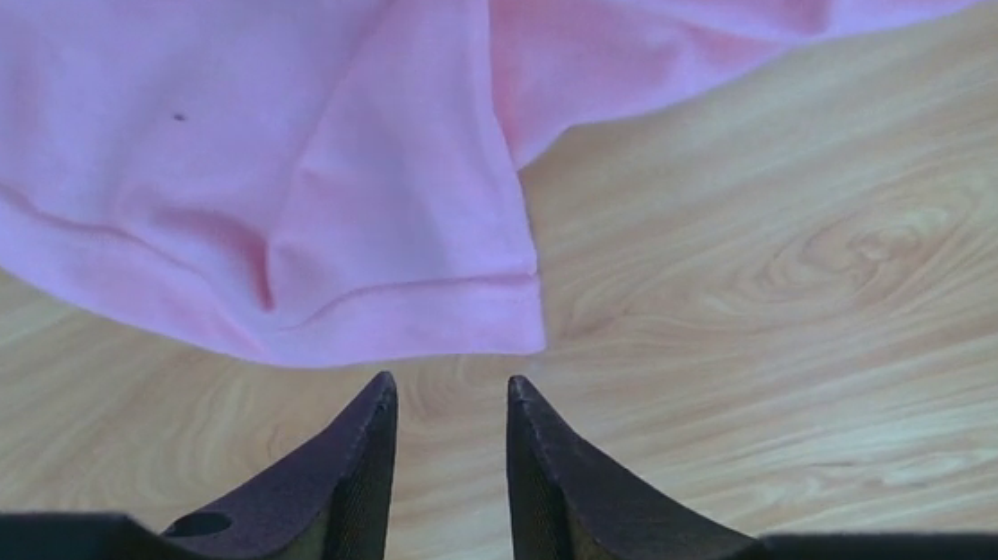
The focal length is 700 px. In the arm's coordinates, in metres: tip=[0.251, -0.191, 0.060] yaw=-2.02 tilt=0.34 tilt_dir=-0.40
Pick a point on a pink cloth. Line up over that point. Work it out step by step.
Pink cloth: pixel (234, 106)
Spot straight below the gripper: (455, 290)
Gap right in the image ≈ -0.053 m
Gap up in the image ≈ 0.050 m
Image right, in the arm's axes = (cos(yaw), sin(yaw)) = (cos(-2.02), sin(-2.02)) = (-0.434, -0.901)
Image up, in the arm's axes = (-sin(yaw), cos(yaw)) = (0.901, -0.434)
Move = gap right × image right + gap up × image up = -0.053 × (-0.434, -0.901) + 0.050 × (0.901, -0.434) = (0.068, 0.026) m
Target = tip + move = (0.251, -0.191) + (0.068, 0.026) = (0.319, -0.165) m
Distance to move = √(0.068² + 0.026²) = 0.073 m
Lined up before the move (within 0.02 m)? 0.073 ≥ 0.02, so no
